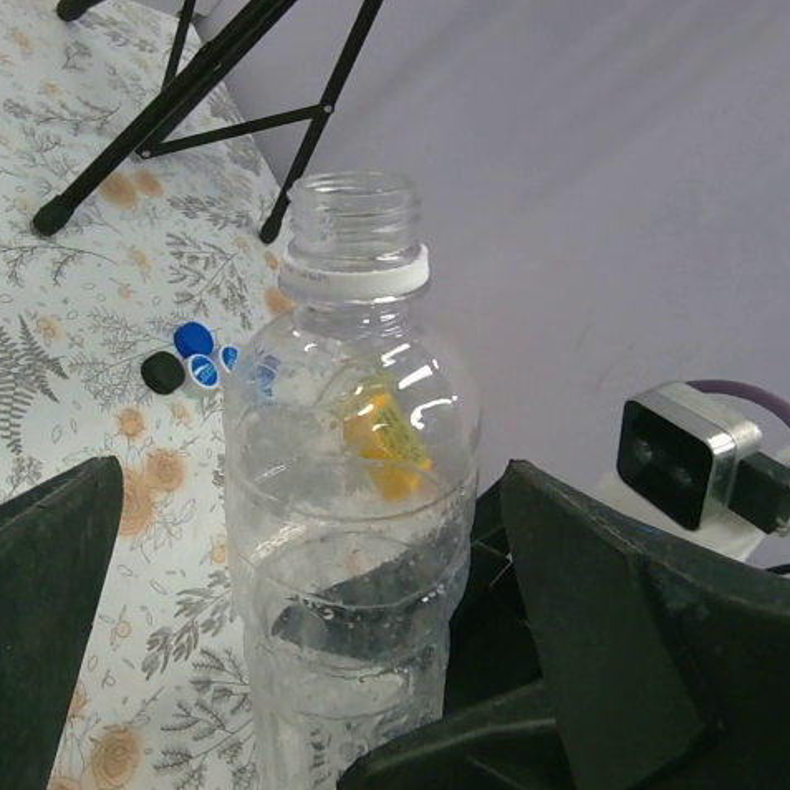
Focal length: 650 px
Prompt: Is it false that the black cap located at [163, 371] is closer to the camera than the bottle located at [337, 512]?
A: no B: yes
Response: B: yes

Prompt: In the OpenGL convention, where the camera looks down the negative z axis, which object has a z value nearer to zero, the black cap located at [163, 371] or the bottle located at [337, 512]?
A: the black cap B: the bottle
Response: B: the bottle

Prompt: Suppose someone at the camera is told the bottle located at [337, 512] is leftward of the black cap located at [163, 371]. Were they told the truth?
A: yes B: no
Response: B: no

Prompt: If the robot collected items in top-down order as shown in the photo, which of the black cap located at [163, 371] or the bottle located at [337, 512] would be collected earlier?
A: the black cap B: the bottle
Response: A: the black cap

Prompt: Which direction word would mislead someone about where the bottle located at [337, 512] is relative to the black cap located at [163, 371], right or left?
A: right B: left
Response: B: left

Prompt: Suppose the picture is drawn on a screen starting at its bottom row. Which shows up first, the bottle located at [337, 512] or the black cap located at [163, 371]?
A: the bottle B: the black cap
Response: A: the bottle

